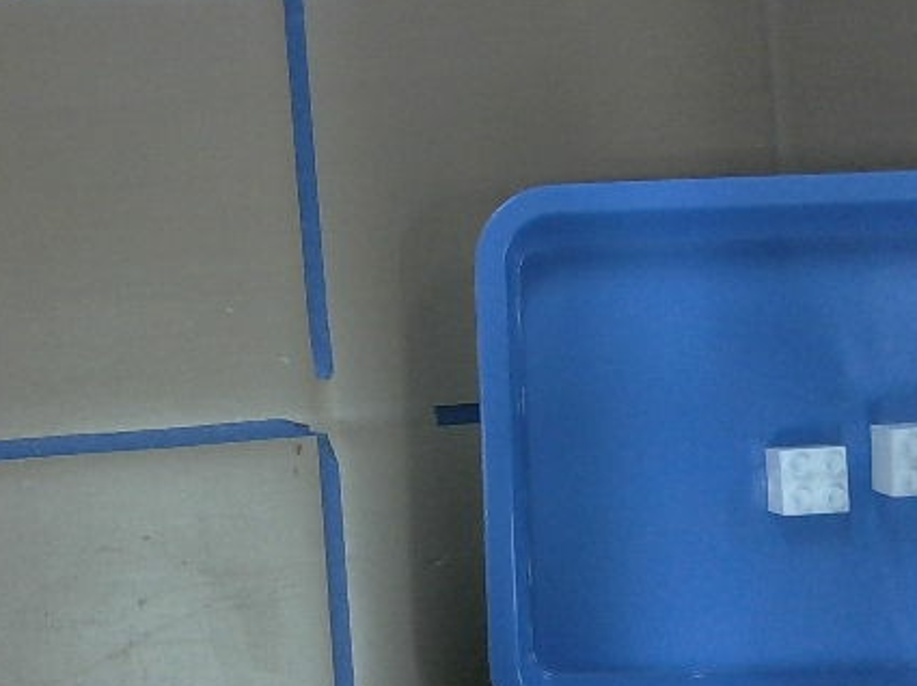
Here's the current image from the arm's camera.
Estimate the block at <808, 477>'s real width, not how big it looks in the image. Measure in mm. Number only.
36

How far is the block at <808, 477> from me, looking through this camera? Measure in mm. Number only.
483

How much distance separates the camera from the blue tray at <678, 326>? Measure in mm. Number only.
505

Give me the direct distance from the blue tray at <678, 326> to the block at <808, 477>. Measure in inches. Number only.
3.8

